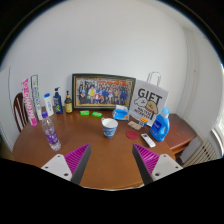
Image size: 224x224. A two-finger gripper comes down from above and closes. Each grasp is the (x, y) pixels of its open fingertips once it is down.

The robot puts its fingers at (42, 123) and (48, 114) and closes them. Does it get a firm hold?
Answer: Yes

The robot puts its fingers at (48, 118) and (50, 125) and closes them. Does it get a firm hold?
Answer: No

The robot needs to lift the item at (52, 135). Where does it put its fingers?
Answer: [[41, 119], [49, 116]]

